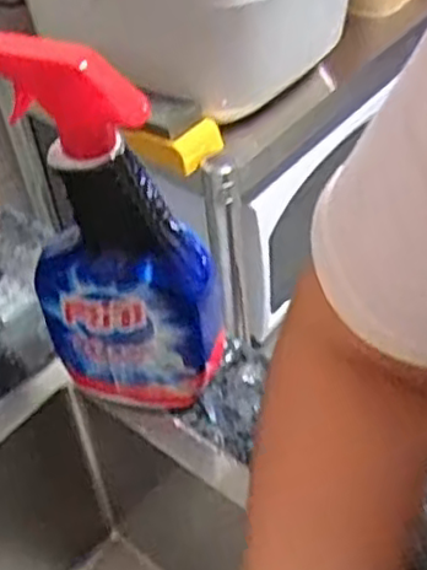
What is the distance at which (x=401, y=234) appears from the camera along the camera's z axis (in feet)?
1.02

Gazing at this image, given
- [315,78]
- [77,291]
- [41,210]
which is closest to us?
[77,291]

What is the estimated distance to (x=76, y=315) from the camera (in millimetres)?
538

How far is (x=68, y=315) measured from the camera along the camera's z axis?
542 millimetres

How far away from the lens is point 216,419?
0.58 metres

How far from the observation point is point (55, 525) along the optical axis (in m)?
0.79

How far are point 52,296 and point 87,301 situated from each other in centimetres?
3.4

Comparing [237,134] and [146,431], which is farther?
[237,134]

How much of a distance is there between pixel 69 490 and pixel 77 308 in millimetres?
329

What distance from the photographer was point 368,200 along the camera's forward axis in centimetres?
33.1

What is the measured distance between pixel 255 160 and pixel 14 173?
0.47 metres

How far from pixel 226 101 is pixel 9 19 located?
34.9 centimetres

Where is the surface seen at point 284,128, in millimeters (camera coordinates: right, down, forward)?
(77, -171, 857)

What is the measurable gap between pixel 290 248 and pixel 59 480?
1.350ft

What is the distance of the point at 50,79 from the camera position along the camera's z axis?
42.8 cm

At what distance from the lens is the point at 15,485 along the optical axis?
0.77 metres

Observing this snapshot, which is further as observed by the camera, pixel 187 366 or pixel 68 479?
pixel 68 479

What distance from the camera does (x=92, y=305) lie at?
525 mm

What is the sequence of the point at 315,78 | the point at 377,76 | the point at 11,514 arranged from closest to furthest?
the point at 11,514 → the point at 315,78 → the point at 377,76

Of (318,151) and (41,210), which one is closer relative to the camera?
(318,151)

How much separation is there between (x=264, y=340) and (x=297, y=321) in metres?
0.72

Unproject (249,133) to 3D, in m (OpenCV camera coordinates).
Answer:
(0.038, -0.161, 0.835)

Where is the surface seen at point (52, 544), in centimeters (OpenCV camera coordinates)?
(-16.0, 25.7, 79.1)
